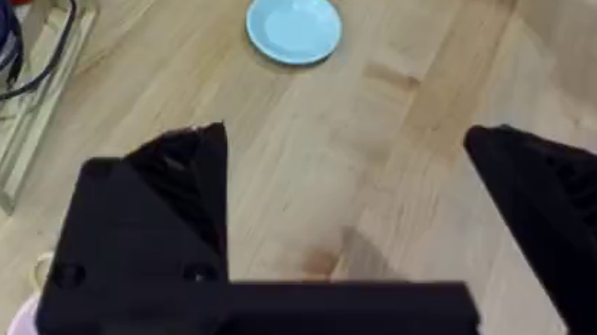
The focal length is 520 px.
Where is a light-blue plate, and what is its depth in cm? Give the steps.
Pixel: (292, 16)
Opposite edges: (246, 25), (341, 25)
Size in the image = 341 - 246 = 95 px
Physical size ≈ 7.9 cm
Distance from the camera = focal length · physical size / size in the image = 520 · 7.9 / 95 = 43.2 cm
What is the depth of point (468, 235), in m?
0.363
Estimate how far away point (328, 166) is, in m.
0.382
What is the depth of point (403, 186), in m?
0.378
